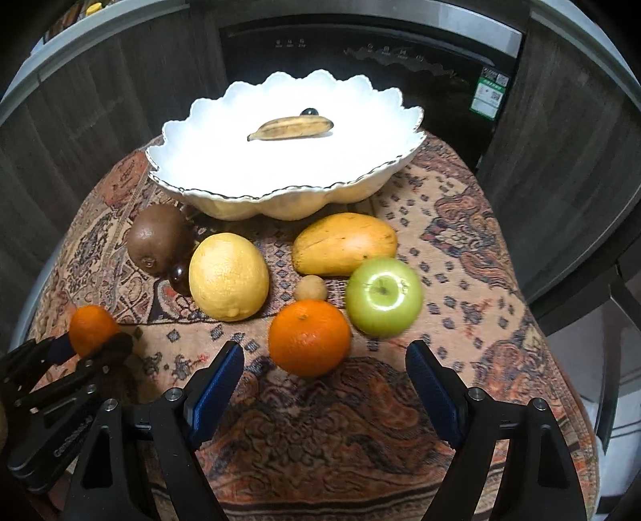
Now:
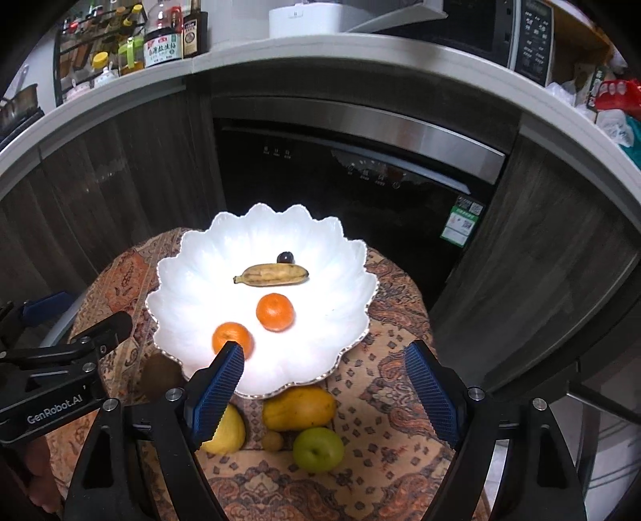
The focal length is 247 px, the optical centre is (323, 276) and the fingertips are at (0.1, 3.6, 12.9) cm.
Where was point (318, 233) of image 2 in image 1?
[343, 92]
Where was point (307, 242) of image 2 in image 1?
[331, 100]
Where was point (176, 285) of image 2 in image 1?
[182, 145]
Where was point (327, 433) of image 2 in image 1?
[395, 261]
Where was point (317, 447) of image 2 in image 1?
[385, 281]
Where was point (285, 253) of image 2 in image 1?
[308, 109]
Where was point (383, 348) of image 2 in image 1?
[434, 190]
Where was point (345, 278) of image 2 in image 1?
[378, 121]
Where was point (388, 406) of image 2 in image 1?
[457, 249]
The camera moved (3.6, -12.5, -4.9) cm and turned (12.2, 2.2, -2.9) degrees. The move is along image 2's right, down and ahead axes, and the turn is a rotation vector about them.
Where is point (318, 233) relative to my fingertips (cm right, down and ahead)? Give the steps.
Match in image 1: (343, 92)
Lens distortion: too large to triangulate
Depth by eye ≈ 36.6 cm
Right of the camera = (x − centre x) × depth / focal length = (318 − 323) × 36.6 / 247 = -0.7 cm
Down from the camera = (y − centre y) × depth / focal length = (233 − 276) × 36.6 / 247 = -6.4 cm
From the fingertips = (right, down, depth) − fingertips = (-0.7, -6.4, 36.6) − (0.1, 3.6, 12.9) = (-0.8, -10.0, 23.7) cm
If I closed now, would that point be between the fingertips? no
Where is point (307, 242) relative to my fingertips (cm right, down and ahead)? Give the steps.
Match in image 1: (331, 100)
Lens distortion: too large to triangulate
Depth by eye ≈ 37.3 cm
Right of the camera = (x − centre x) × depth / focal length = (307 − 323) × 37.3 / 247 = -2.4 cm
Down from the camera = (y − centre y) × depth / focal length = (242 − 276) × 37.3 / 247 = -5.1 cm
From the fingertips = (right, down, depth) − fingertips = (-2.4, -5.1, 37.3) − (0.1, 3.6, 12.9) = (-2.5, -8.7, 24.4) cm
If I closed now, would that point be between the fingertips? no
